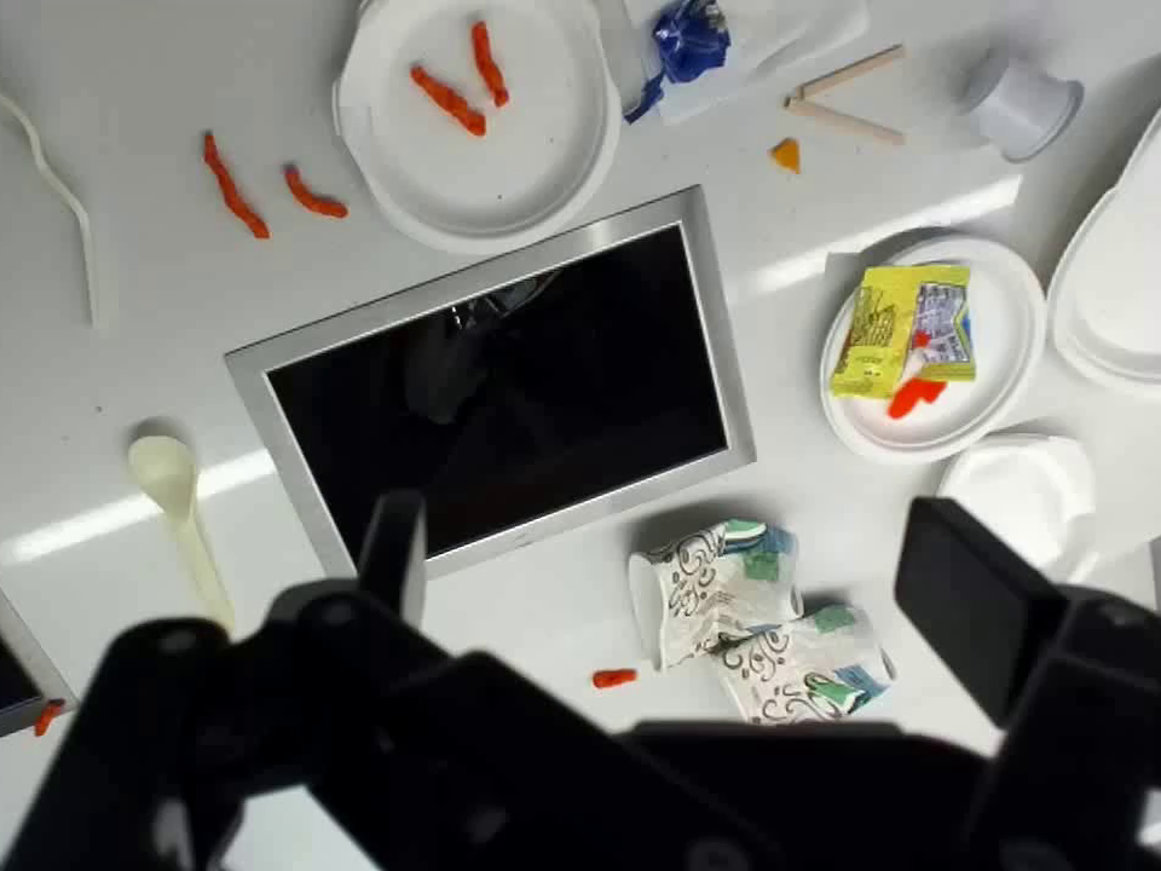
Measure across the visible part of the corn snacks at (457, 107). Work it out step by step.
Real size ≈ 4.8 cm
Edges: (412, 67), (485, 131)
Size in the image = √((485 − 412)² + (131 − 67)²) = 97 px
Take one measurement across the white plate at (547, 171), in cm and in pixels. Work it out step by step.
Real size ≈ 14.9 cm
Edges: (335, 127), (619, 127)
Size in the image = 619 − 335 = 284 px
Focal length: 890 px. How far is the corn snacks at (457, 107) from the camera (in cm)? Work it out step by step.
Depth = focal length × real size / size in the image = 890 × 4.8 / 97 = 44.0 cm
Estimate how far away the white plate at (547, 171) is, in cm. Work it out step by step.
Depth = focal length × real size / size in the image = 890 × 14.9 / 284 = 46.7 cm
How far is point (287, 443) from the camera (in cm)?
52.4
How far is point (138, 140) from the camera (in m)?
0.450
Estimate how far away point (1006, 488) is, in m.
0.608
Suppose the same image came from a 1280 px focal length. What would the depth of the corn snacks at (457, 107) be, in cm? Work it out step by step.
Depth = focal length × real size / size in the image = 1280 × 4.8 / 97 = 63.3 cm
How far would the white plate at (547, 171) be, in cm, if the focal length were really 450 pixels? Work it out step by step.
Depth = focal length × real size / size in the image = 450 × 14.9 / 284 = 23.6 cm
